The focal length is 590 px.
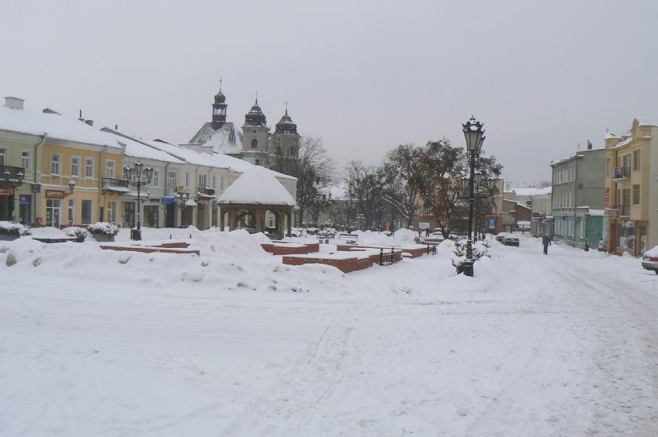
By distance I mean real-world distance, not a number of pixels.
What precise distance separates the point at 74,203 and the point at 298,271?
92.9ft

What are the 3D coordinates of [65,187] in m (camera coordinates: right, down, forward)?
(-16.44, -1.91, 36.81)

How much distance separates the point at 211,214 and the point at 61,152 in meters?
19.9

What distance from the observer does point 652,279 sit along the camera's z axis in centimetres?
2108

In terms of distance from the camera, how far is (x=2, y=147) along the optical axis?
32.3m

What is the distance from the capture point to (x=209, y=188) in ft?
174

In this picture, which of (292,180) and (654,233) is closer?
(654,233)

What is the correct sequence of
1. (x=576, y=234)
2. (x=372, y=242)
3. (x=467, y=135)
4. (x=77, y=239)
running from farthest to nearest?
(x=576, y=234) → (x=372, y=242) → (x=77, y=239) → (x=467, y=135)

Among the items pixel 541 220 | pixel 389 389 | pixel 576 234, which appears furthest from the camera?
pixel 541 220

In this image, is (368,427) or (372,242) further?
(372,242)

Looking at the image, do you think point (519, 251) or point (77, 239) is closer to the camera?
point (77, 239)

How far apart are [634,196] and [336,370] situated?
131 ft

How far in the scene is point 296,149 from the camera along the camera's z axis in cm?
7531

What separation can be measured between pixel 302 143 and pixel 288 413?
230 feet

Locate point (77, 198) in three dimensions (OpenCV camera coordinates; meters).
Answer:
(-16.25, -1.27, 38.09)

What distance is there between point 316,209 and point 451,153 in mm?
29097

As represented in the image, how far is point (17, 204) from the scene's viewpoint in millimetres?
33062

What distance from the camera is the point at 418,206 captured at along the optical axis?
194 ft

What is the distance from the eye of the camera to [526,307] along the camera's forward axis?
13000 millimetres

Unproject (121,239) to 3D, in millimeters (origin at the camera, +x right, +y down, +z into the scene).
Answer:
(-11098, 1131, 31516)

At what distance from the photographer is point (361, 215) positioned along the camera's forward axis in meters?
75.3

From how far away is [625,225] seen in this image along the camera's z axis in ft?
137

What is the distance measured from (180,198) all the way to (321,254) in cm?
2931
